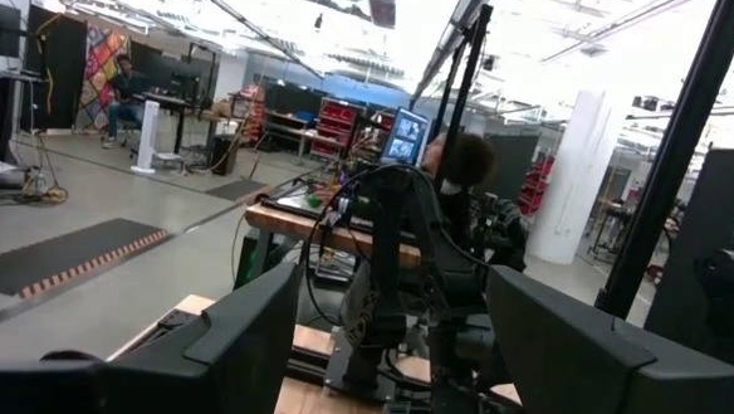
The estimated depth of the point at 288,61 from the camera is 559 centimeters.
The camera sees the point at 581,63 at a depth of 485 centimeters.
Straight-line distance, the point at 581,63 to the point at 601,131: 87 centimeters.
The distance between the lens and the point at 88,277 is 245 centimeters.
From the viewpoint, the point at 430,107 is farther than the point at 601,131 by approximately 74 centimeters.
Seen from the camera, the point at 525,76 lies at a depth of 510 centimeters.
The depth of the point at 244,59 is 567 centimeters.
